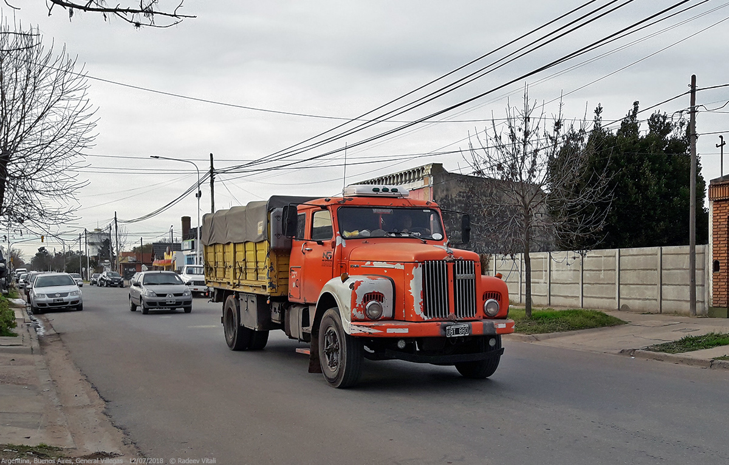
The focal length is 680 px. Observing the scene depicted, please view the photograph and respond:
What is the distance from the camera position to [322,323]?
31.2 ft

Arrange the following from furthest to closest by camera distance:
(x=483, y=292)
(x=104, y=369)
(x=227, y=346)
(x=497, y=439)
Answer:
(x=227, y=346) > (x=104, y=369) > (x=483, y=292) > (x=497, y=439)

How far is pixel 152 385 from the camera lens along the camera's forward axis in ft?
31.8

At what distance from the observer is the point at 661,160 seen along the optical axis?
26.5 metres

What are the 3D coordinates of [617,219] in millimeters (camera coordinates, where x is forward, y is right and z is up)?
(25750, 9530, 492)

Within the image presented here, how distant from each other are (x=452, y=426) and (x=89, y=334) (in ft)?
43.1

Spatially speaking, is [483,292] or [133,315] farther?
[133,315]

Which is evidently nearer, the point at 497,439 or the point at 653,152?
the point at 497,439

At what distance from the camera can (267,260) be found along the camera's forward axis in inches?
454

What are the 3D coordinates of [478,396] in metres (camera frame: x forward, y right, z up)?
(8.57, 1.43, -2.05)

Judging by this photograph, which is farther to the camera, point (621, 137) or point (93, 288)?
point (93, 288)

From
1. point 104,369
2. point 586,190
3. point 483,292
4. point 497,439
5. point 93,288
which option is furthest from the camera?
point 93,288

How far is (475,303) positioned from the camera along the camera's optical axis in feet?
29.6

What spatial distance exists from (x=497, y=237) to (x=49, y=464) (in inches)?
584

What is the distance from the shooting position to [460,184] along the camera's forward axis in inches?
1367

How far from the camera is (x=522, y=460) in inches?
226

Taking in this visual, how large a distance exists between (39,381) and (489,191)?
42.9 ft

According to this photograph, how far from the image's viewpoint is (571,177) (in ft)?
55.0

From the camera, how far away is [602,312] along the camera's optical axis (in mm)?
18000

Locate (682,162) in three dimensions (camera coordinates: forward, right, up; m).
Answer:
(27.52, 12.80, 2.82)

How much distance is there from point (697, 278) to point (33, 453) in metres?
16.7

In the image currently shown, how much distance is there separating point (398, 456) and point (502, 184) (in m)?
12.6

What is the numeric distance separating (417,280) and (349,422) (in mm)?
2206
